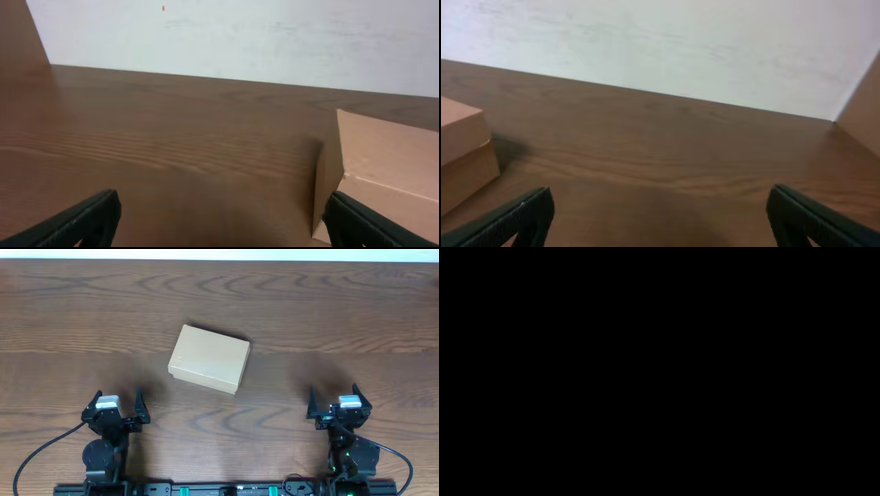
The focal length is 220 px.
left or right from the fingertips to the container @ (391, 164) - Right.
end effector approach offset of the container @ (391, 164) - 3.8 in.
